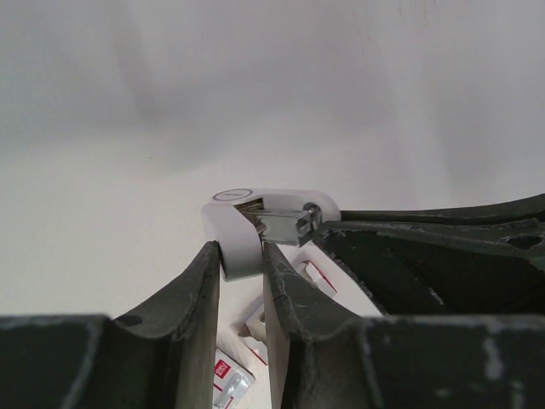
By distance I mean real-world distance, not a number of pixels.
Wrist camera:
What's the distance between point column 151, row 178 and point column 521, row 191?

Just about 41.2 centimetres.

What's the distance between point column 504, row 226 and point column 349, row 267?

Just about 6.2 centimetres.

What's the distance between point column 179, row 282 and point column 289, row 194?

Just about 8.6 centimetres.

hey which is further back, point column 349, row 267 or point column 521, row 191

The more distant is point column 521, row 191.

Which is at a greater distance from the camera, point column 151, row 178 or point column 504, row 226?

Point column 151, row 178 is further.

